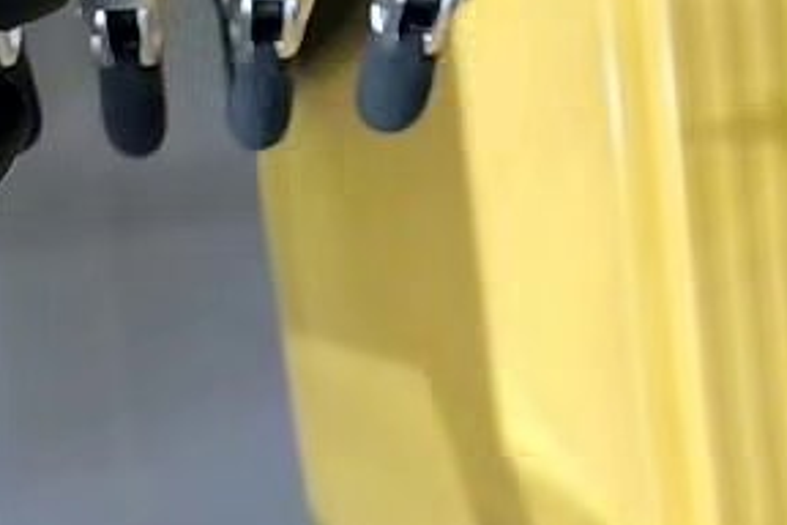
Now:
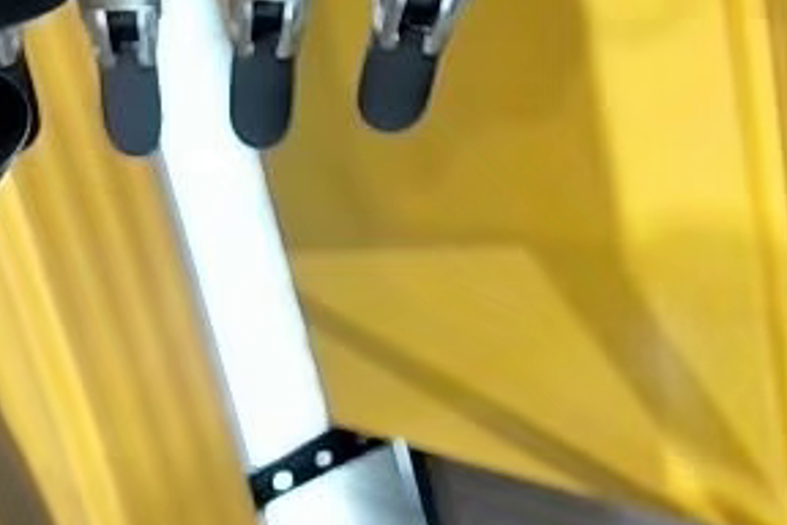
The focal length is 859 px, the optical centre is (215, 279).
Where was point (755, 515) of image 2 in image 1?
out of view
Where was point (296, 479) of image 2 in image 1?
out of view
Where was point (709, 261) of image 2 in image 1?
out of view
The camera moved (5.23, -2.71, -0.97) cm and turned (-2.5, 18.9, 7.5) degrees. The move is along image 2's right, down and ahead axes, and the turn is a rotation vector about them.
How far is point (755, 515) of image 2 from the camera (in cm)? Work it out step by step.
Match in image 1: out of view, so can't triangulate
Depth ≈ 39.3 cm
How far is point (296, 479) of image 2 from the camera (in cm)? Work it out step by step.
Match in image 1: out of view, so can't triangulate
Depth ≈ 75.8 cm
